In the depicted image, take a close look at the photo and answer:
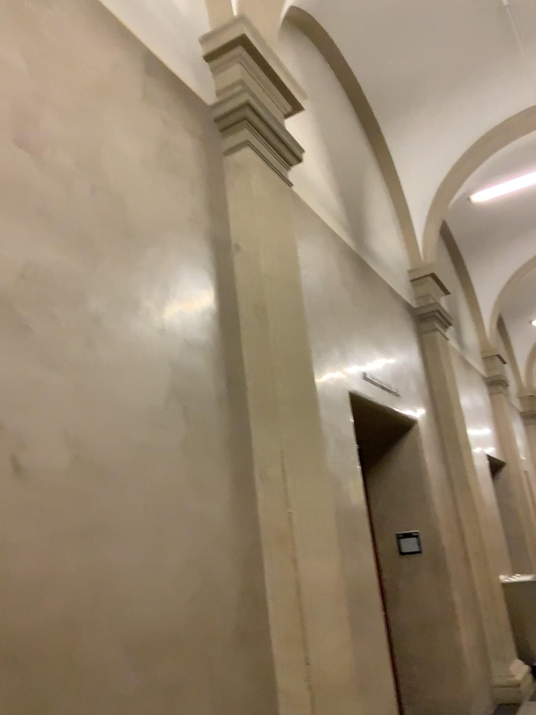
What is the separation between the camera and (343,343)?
4805 mm

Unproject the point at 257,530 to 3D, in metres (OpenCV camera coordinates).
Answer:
(-0.05, 0.88, 2.90)

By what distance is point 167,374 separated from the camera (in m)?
2.63

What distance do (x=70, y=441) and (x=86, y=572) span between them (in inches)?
17.2

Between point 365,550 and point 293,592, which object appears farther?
point 365,550

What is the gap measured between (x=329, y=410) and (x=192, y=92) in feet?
7.51

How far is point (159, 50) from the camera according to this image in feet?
10.8

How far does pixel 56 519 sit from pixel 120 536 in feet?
0.99

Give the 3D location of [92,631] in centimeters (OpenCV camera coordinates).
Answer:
(-56, 90, 191)

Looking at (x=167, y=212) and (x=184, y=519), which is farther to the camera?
(x=167, y=212)

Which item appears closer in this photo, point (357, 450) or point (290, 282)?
point (290, 282)

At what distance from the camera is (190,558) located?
96.8 inches

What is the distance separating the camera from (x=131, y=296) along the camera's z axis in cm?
254

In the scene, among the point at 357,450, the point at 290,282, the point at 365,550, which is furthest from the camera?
the point at 357,450

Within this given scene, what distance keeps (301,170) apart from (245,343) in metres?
2.16

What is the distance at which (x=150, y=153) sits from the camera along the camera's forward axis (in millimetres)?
2955

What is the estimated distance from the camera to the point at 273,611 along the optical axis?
107 inches

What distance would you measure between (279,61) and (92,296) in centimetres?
239

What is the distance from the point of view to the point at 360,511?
396cm

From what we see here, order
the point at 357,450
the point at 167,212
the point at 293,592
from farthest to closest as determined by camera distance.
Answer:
the point at 357,450 → the point at 167,212 → the point at 293,592

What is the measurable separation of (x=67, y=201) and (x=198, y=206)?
1.03 meters

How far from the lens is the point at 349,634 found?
11.5 ft

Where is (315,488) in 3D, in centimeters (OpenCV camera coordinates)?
(25, 71, 302)
